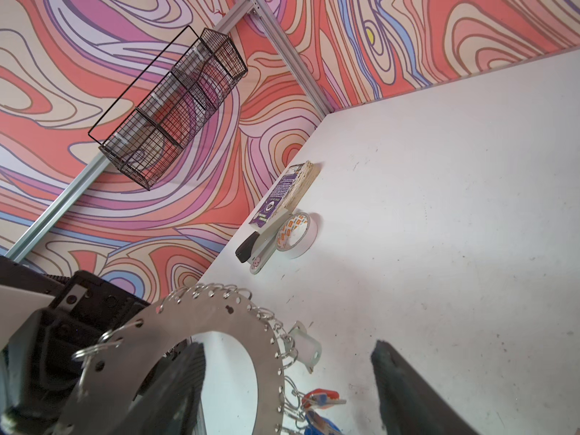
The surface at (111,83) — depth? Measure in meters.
0.581 m

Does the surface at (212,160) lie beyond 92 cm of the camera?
no

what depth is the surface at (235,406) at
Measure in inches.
13.8 in

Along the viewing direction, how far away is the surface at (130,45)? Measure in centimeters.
58.6 cm

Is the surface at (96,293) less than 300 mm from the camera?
yes

